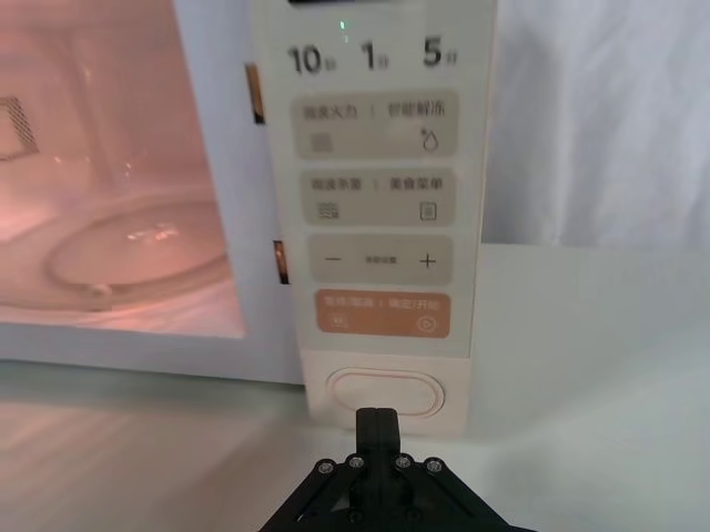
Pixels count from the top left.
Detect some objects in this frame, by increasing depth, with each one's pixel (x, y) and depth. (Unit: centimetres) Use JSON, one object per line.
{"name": "white microwave oven", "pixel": [272, 191], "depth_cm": 17.3}
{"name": "glass turntable plate", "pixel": [111, 255], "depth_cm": 35.2}
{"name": "white curtain", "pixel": [600, 135], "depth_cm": 44.9}

